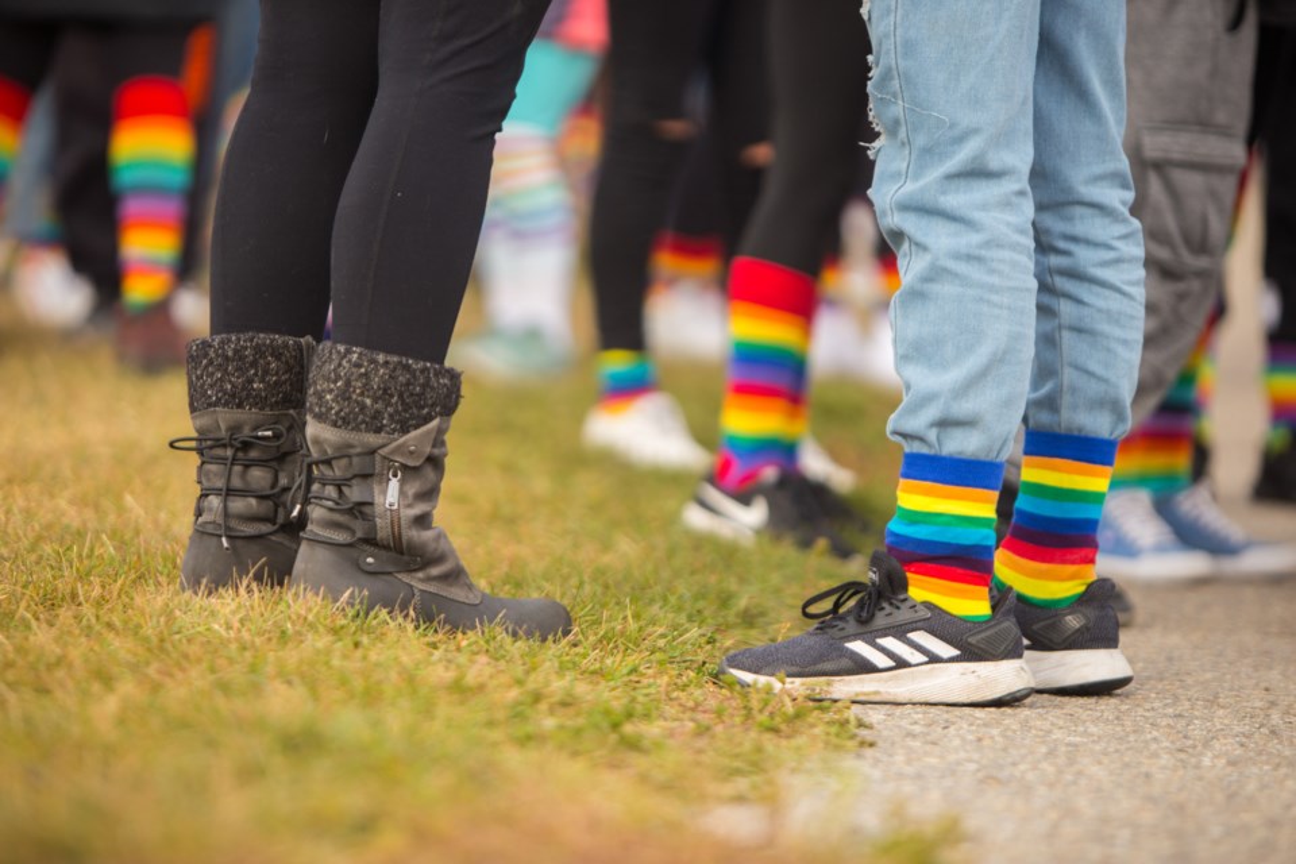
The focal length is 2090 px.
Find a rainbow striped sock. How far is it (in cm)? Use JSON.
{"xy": [151, 184], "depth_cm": 336.0}
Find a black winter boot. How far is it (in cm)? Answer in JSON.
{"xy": [393, 497], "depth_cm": 176.7}
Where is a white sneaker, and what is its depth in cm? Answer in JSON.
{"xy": [647, 435], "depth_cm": 298.1}
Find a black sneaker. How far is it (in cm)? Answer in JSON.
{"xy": [893, 648], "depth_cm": 179.8}
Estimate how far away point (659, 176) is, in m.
2.949
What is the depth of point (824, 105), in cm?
241.1
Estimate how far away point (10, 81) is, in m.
3.161
